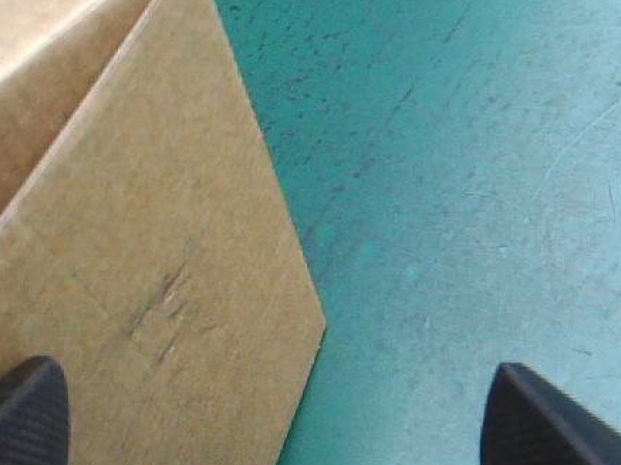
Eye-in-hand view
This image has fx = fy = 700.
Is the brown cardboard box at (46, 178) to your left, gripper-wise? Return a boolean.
True
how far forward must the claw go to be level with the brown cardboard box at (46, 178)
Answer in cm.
0.6
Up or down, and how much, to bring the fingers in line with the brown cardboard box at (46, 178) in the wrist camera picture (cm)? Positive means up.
+4.0
